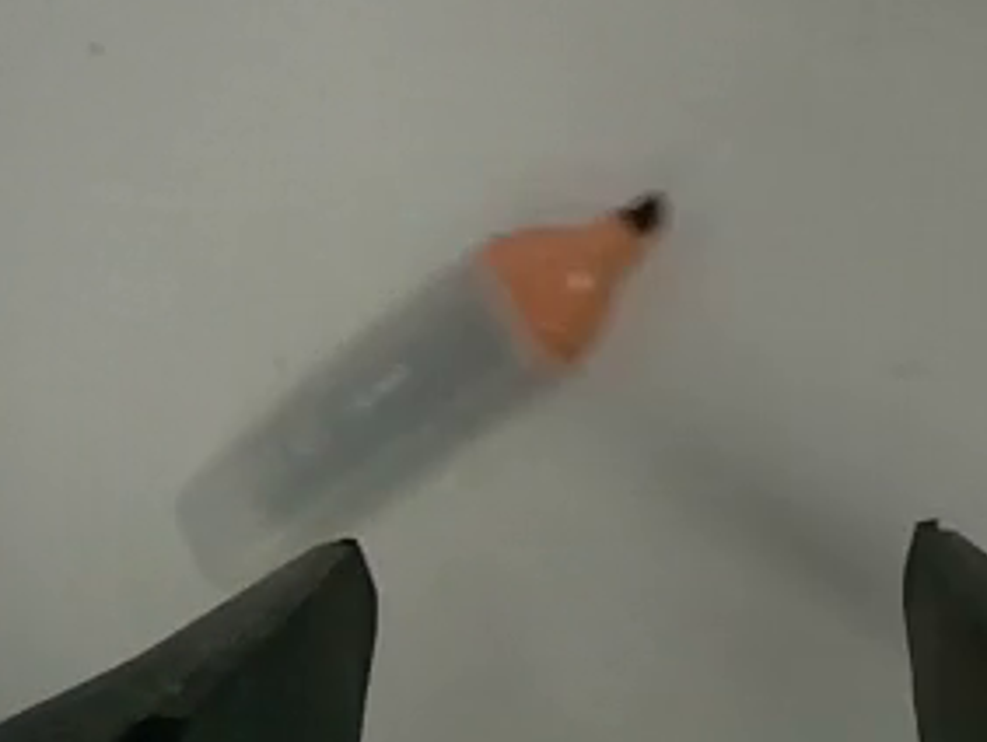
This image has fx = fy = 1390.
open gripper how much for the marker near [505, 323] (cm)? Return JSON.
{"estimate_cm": 2.5}
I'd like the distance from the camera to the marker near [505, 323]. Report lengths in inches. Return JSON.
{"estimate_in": 8.7}
